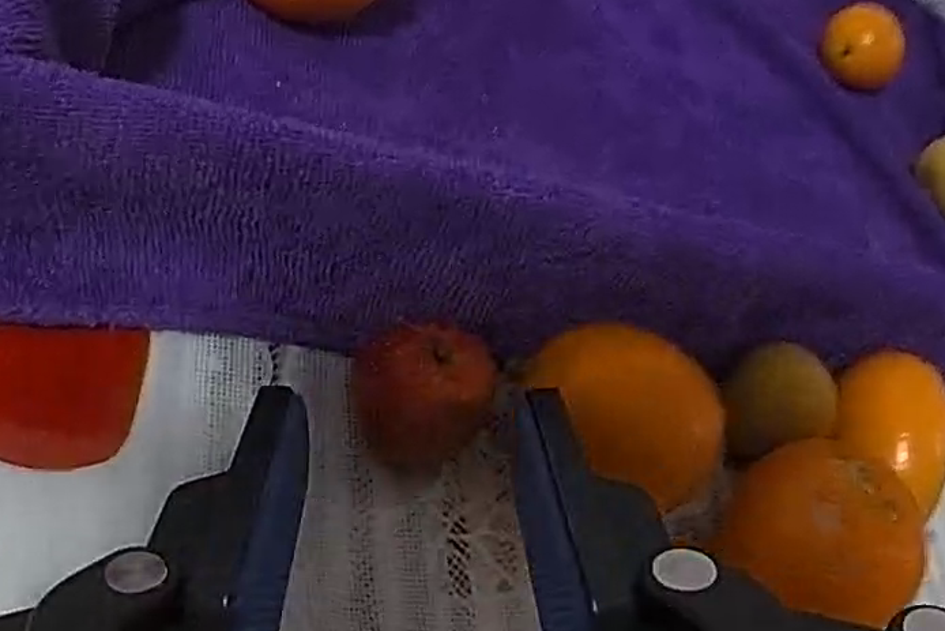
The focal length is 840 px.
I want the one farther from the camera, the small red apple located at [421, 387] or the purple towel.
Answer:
the purple towel
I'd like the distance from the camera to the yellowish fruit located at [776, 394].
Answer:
5.8 inches
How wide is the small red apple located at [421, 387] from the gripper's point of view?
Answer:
0.9 inches
